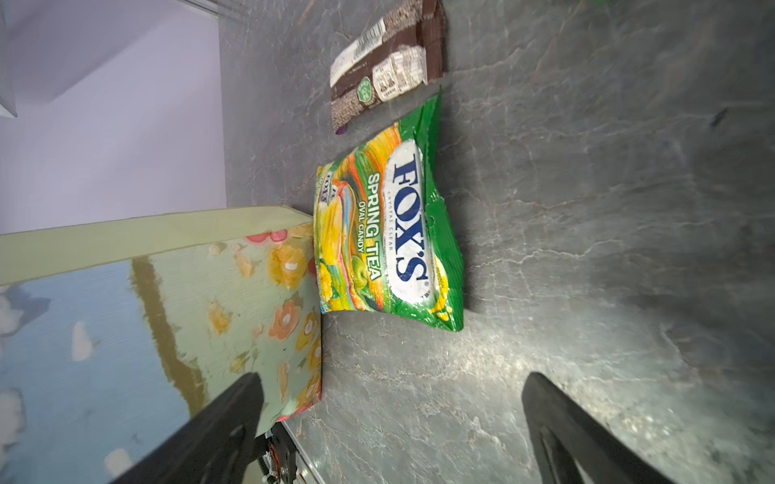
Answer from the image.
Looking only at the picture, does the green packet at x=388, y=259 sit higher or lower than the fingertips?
In the picture, the green packet at x=388, y=259 appears higher than the fingertips.
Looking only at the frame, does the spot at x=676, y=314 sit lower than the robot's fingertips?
No.
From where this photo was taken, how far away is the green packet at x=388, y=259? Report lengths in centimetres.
The depth of the green packet at x=388, y=259 is 17.7 centimeters.
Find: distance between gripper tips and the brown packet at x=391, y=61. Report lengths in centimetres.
Measured from the fingertips, the brown packet at x=391, y=61 is 17.9 centimeters away.
